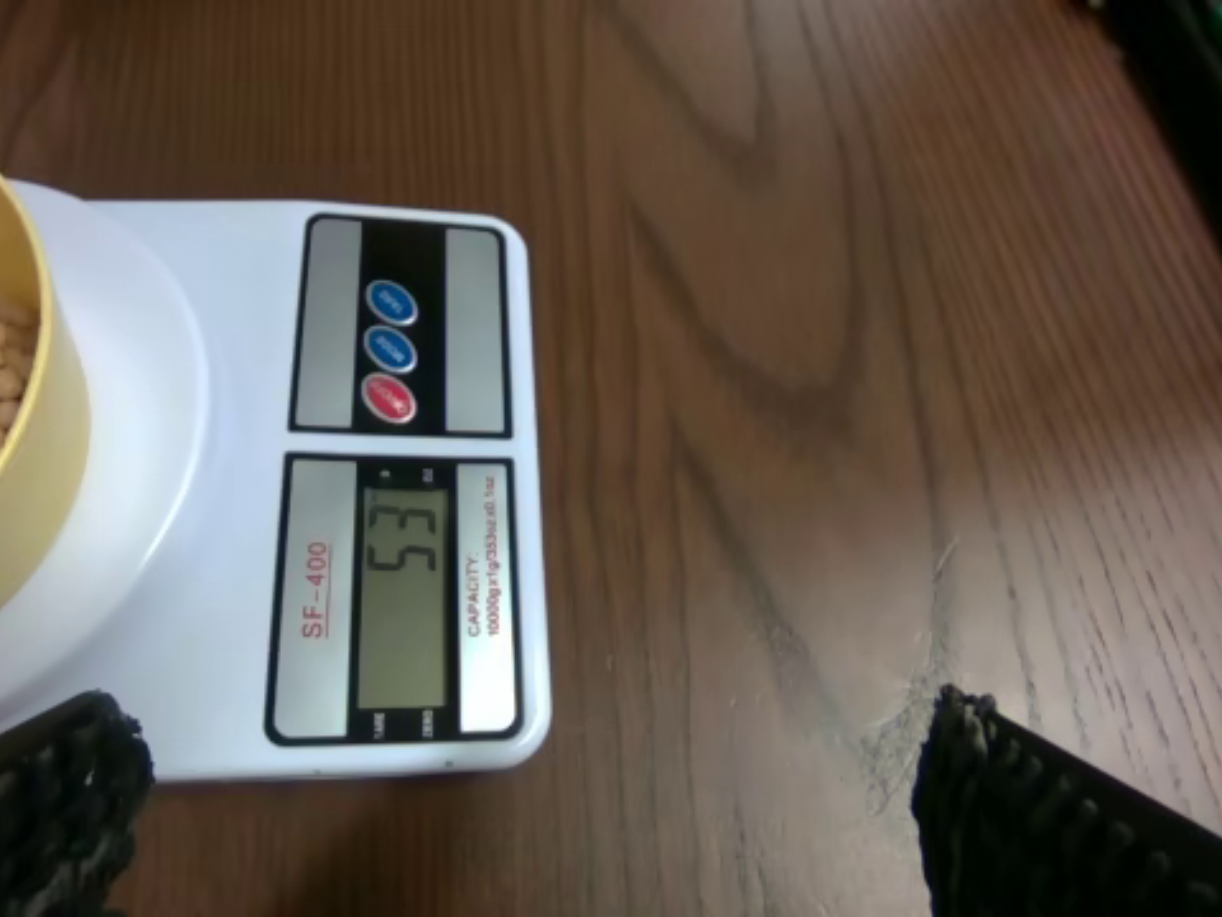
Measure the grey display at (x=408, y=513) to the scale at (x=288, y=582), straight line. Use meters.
0.032 meters.

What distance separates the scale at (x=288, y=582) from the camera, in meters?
0.188 meters.

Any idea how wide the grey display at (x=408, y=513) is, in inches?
0.7 inches.

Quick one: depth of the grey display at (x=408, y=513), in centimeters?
20.1 centimeters.

